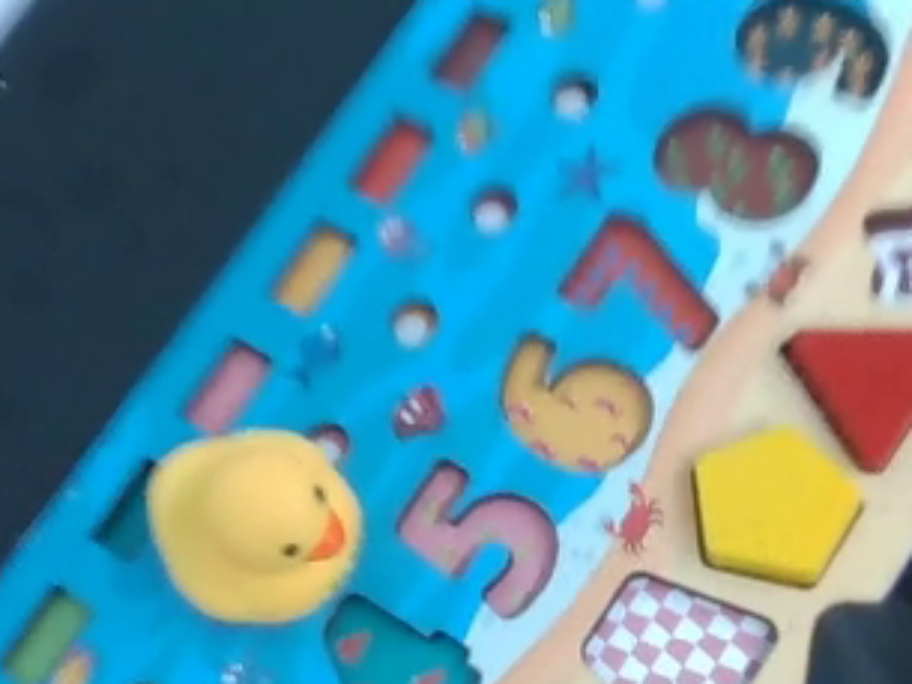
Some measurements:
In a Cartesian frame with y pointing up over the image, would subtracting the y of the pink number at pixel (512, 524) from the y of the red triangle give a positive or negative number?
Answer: positive
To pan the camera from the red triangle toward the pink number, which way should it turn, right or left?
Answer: left
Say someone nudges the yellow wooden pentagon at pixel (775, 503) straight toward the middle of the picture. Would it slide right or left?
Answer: left
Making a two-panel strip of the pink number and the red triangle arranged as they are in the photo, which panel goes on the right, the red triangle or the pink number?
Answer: the red triangle
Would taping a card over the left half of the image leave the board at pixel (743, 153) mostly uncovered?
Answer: yes
